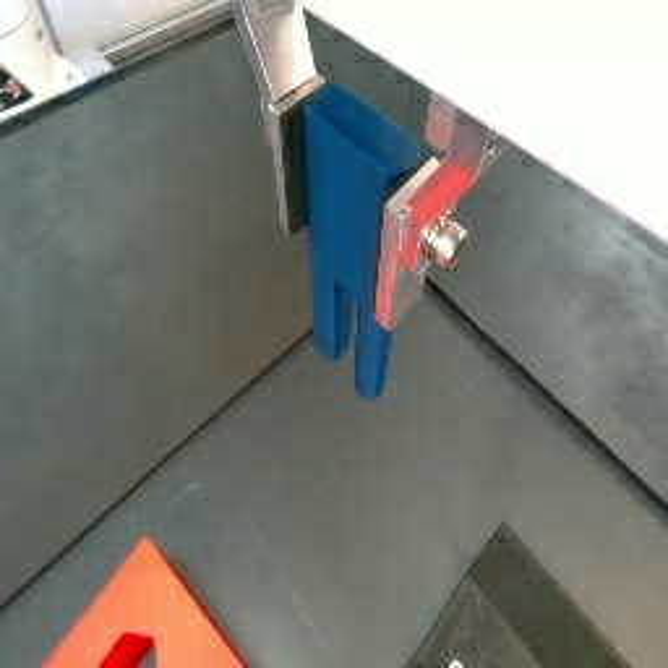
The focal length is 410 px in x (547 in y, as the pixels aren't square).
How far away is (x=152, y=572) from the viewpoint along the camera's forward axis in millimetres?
254

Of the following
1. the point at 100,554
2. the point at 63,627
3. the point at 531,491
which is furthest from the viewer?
the point at 531,491

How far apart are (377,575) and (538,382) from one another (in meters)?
0.20

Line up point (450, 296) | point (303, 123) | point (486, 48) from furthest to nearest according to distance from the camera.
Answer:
1. point (450, 296)
2. point (303, 123)
3. point (486, 48)

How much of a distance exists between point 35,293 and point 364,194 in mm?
269

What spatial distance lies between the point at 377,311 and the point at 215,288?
0.786 ft

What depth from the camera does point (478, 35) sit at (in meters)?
0.07

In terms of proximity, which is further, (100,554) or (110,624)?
(100,554)

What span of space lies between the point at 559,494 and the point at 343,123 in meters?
0.32

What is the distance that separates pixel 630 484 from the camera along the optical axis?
0.34m

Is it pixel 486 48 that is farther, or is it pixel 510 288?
pixel 510 288

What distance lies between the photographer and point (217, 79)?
1.106 feet

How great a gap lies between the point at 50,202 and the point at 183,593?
0.724ft

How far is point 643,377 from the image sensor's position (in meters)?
0.33

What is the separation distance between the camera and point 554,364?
1.187ft

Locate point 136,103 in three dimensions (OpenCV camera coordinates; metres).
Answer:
(-0.144, -0.133, 0.308)

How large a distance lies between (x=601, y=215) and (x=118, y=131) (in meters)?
0.40

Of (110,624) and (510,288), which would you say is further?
(510,288)

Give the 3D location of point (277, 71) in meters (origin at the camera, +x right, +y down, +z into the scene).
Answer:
(-0.014, -0.059, 0.120)

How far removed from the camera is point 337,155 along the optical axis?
0.400ft

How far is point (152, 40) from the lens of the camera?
2.429 feet

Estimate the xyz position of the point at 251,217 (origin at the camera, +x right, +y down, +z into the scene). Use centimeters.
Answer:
(-6.5, -7.7, 35.8)

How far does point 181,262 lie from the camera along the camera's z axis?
33.0 centimetres
